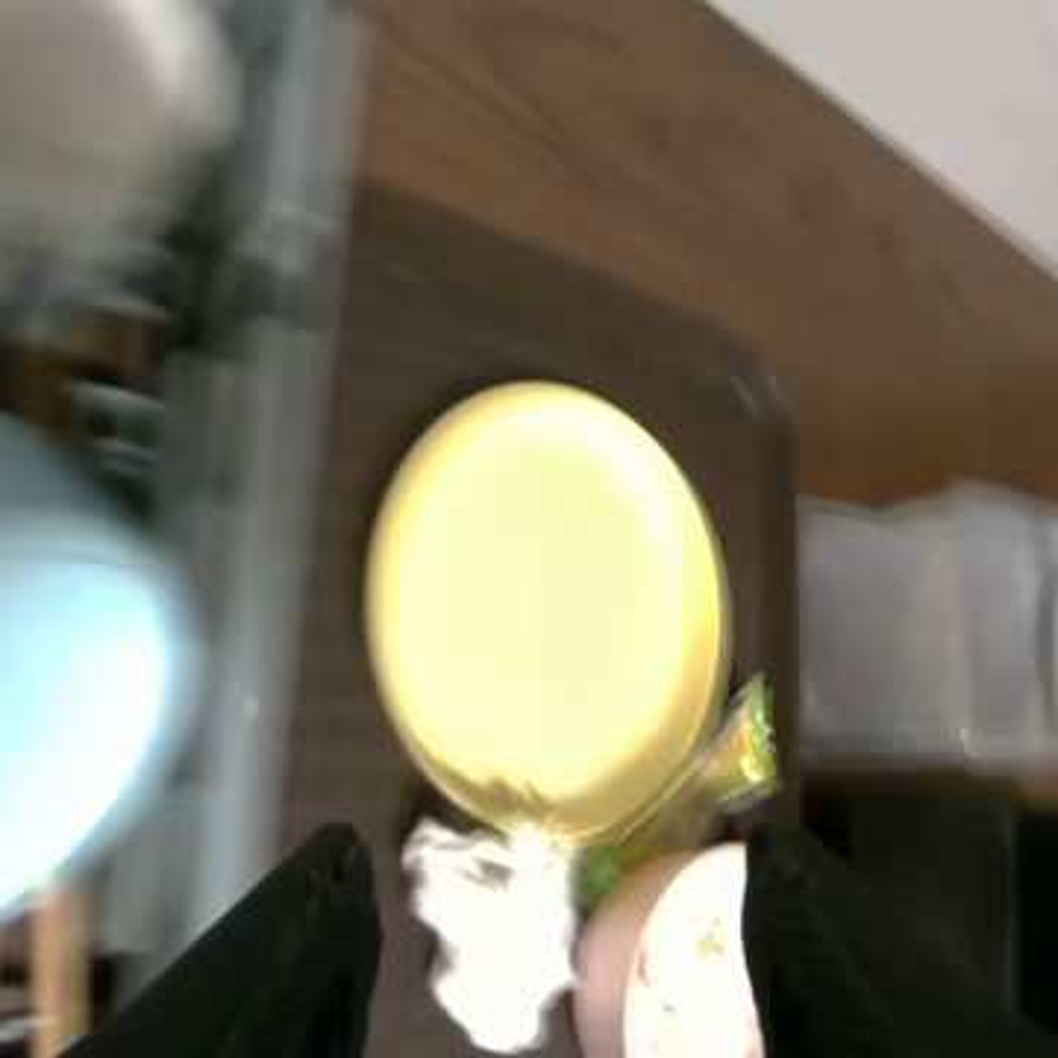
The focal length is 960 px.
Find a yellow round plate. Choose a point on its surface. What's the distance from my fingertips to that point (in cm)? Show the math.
Where the fingertips would meet: pixel (538, 868), depth ≈ 9.5 cm
Yellow round plate: pixel (545, 577), depth ≈ 41.0 cm
Forward = object depth - fingertip depth = 41.0 - 9.5 = 31.5 cm
Right of the fingertips ≈ 0.0 cm
Down from the fingertips ≈ -1.4 cm
Distance = sqrt(forward^2 + right^2 + down^2) = sqrt(31.5^2 + 0.0^2 + (-1.4)^2) = 31.5 cm
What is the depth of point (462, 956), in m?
0.34
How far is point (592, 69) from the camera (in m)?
0.47
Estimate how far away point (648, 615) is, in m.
0.44
